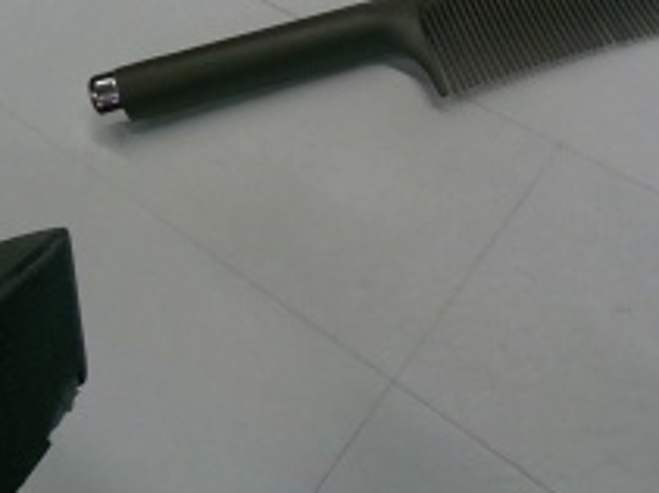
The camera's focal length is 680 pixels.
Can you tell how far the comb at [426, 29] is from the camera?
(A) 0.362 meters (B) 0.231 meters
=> (B) 0.231 meters
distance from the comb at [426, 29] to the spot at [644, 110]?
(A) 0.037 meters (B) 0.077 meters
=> (B) 0.077 meters
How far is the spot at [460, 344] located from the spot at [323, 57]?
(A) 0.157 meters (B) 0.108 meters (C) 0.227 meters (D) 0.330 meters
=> (B) 0.108 meters
